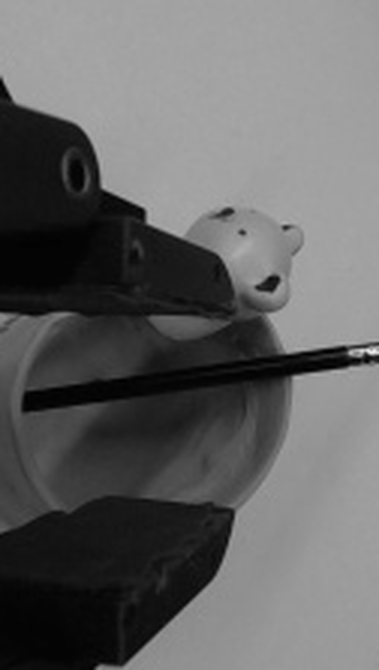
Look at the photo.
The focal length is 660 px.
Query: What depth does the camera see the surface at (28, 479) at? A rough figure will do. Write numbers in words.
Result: Fourteen centimetres
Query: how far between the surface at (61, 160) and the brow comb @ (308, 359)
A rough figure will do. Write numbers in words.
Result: Ten centimetres
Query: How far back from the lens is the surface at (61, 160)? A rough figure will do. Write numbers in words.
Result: Seven centimetres
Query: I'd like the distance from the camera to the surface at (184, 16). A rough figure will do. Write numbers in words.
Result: Twenty-eight centimetres
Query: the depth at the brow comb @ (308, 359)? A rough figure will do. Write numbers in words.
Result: Sixteen centimetres
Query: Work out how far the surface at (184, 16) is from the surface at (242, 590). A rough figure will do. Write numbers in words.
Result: Twenty-four centimetres
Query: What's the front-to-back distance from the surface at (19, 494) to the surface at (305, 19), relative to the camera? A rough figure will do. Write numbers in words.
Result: Seventeen centimetres
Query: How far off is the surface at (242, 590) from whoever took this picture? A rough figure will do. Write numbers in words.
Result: Twenty-five centimetres
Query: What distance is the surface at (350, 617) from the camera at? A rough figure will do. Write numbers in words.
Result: Twenty-eight centimetres
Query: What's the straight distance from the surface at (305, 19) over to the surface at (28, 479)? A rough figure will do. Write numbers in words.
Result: Twenty-seven centimetres
